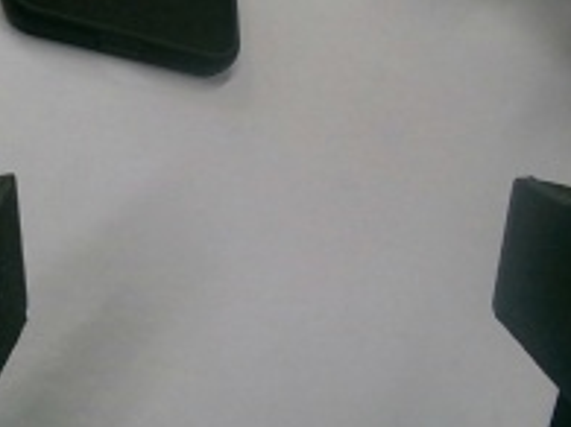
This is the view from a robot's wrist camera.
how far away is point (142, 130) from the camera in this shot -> 7.4 inches
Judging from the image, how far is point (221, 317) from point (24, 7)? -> 4.3 inches
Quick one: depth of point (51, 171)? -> 6.6 inches
